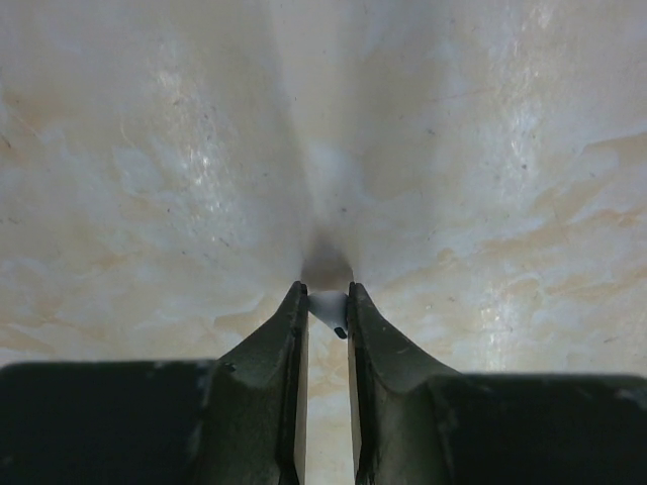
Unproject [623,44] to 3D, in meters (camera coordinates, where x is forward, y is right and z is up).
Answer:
(0.106, 0.080, 0.054)

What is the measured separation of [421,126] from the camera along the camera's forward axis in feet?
0.391

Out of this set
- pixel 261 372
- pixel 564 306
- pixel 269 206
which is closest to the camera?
pixel 261 372

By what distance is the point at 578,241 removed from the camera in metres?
0.141

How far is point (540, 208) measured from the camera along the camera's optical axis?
0.439 feet

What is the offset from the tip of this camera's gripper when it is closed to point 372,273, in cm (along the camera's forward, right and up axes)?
(0.2, 1.6, 0.8)

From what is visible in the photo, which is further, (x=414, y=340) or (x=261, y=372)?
(x=414, y=340)

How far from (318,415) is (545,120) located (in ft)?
0.554

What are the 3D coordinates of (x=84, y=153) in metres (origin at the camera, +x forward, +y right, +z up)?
(0.127, -0.079, 0.029)

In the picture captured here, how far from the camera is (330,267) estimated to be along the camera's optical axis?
0.492 feet

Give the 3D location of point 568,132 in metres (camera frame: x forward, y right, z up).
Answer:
(0.119, 0.073, 0.034)

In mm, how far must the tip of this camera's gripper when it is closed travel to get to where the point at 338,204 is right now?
35

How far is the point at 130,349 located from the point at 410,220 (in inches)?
5.44

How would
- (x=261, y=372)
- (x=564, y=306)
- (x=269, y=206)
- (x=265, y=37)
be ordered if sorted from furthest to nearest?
(x=564, y=306) → (x=269, y=206) → (x=265, y=37) → (x=261, y=372)

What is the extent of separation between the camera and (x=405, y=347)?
88 millimetres

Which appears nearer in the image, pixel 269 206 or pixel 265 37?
pixel 265 37

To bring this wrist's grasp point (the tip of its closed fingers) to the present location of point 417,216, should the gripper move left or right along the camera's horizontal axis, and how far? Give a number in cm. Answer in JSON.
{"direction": "right", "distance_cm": 3.0}

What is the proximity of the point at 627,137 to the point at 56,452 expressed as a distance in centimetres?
15.2

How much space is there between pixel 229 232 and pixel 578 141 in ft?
0.387

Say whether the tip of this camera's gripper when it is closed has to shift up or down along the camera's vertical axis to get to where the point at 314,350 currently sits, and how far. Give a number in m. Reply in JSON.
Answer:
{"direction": "down", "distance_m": 0.029}

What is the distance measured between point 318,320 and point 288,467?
9.2 centimetres

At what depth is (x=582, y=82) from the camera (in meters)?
0.111

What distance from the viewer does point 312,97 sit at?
0.378 ft

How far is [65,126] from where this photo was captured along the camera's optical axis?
122mm

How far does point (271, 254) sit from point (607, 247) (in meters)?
0.122

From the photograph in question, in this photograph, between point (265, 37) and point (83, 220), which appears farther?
point (83, 220)

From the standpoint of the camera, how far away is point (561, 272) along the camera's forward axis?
0.149m
